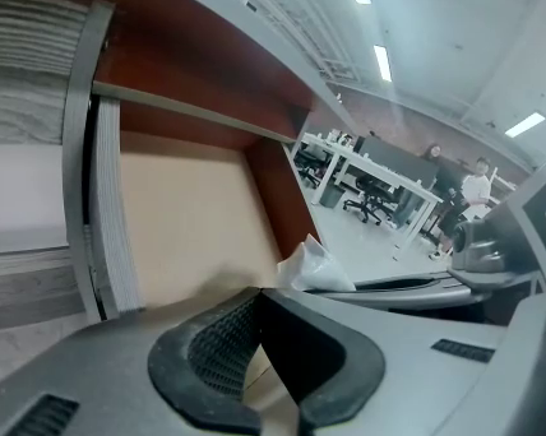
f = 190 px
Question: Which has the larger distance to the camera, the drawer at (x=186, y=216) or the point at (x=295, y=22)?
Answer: point at (x=295, y=22)

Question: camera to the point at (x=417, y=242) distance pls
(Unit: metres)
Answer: 2.961

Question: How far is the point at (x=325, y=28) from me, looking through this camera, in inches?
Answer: 93.0

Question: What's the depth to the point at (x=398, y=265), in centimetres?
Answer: 184.5

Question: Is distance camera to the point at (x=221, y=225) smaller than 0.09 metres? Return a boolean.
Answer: False

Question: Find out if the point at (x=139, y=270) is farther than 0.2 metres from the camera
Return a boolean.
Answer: False

